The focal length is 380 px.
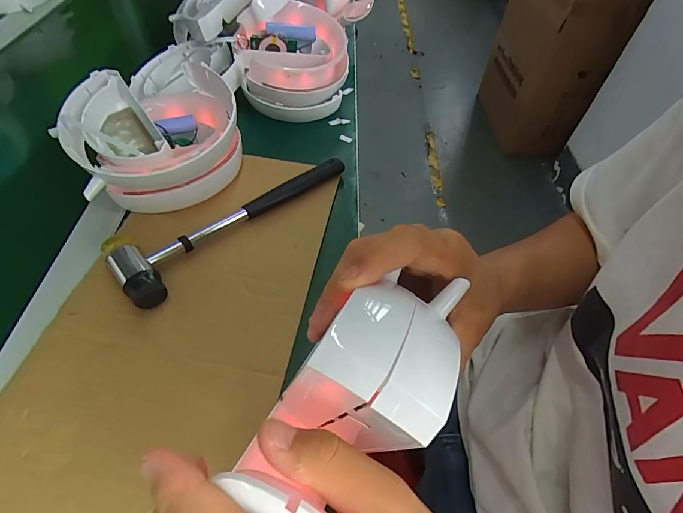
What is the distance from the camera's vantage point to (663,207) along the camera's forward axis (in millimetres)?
244

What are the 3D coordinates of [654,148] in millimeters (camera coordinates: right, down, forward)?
(240, -83, 288)

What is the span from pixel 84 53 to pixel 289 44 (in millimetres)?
689

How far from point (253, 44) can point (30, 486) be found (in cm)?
50.5

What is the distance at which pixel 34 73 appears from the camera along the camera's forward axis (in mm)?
780

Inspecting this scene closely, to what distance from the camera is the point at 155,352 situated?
0.986ft

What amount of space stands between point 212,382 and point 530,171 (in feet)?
5.560

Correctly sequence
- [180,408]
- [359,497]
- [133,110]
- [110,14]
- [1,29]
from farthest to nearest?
[110,14]
[1,29]
[133,110]
[180,408]
[359,497]

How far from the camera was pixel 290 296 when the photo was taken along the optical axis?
340 millimetres

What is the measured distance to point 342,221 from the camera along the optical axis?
0.409 meters

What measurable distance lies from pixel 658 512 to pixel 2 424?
0.426 m

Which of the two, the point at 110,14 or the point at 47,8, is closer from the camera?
the point at 47,8

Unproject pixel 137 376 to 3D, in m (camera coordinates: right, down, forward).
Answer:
(-0.157, 0.092, 0.288)

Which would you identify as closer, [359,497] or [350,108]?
[359,497]

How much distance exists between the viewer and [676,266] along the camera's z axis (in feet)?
0.768

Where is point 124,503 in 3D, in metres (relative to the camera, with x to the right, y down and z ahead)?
(-0.140, 0.159, 0.241)

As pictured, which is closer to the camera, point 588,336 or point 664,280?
point 664,280

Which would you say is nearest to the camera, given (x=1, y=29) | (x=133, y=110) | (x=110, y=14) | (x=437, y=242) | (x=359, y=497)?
(x=359, y=497)

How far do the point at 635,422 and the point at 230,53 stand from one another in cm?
58.8

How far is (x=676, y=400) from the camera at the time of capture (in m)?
0.208

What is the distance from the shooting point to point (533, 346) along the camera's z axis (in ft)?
1.306

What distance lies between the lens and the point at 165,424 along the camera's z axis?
0.895 ft

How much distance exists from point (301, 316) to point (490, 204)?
1.477 metres
